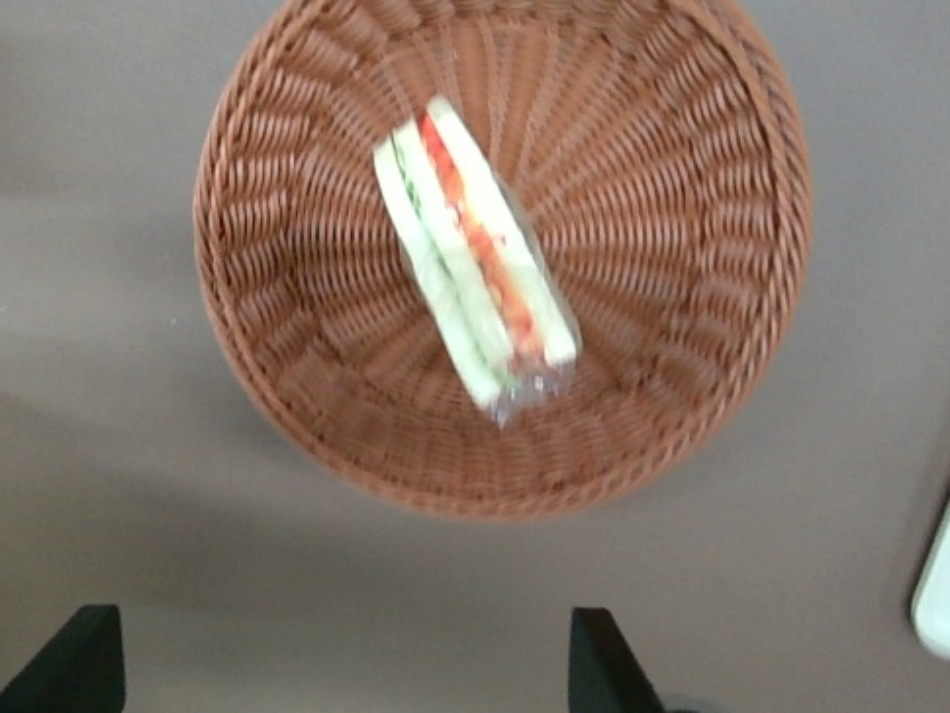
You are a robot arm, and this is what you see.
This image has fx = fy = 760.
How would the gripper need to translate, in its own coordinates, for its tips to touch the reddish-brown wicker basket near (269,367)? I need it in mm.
Left 60 mm, up 16 mm and forward 245 mm

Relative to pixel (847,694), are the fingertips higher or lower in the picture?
Higher

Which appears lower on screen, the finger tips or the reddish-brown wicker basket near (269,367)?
The finger tips

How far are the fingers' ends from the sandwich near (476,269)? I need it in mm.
About 193 mm

